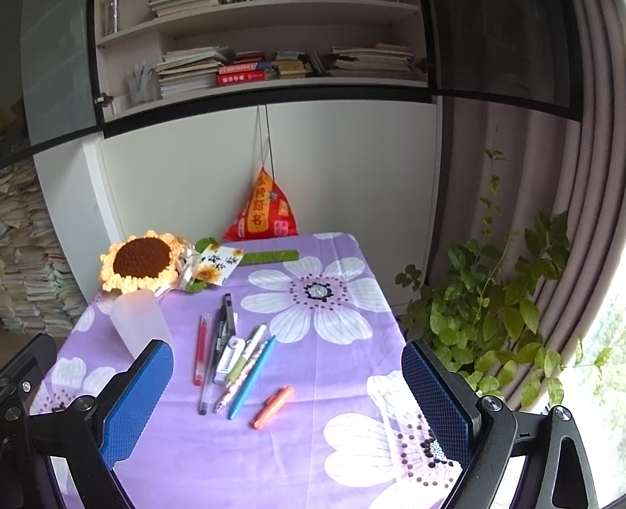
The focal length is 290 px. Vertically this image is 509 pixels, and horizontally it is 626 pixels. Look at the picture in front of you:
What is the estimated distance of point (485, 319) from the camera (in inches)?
22.63

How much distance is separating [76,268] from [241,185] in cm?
67.6

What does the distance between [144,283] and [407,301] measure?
960mm

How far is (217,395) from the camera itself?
0.325 meters

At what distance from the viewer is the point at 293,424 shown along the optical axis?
29.3 cm

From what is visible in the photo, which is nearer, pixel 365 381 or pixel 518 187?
pixel 365 381

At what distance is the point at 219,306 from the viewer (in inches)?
18.86

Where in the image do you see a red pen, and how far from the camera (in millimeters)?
(201, 350), 387 millimeters

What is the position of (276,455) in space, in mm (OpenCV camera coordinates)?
(-35, 216, 258)

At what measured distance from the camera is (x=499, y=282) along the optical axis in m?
0.597

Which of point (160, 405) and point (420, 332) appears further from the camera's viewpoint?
point (420, 332)

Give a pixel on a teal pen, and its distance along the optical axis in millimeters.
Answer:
[251,377], 343 millimeters

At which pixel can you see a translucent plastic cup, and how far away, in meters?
[139,322], 0.321 meters

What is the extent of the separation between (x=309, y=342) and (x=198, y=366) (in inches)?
6.42

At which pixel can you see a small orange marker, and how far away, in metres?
(273, 407), 0.305 metres

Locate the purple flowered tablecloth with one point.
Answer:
(243, 452)

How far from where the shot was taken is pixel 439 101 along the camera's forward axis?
76.0 cm

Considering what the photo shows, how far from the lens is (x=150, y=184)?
0.759m

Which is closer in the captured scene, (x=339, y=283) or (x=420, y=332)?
(x=339, y=283)

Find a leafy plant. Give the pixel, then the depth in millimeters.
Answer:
[489, 310], 563 millimeters

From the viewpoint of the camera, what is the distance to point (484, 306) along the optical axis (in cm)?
55.4

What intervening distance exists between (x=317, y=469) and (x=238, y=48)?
1191mm

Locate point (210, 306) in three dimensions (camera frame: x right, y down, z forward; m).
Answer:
(-0.177, 0.091, 0.479)
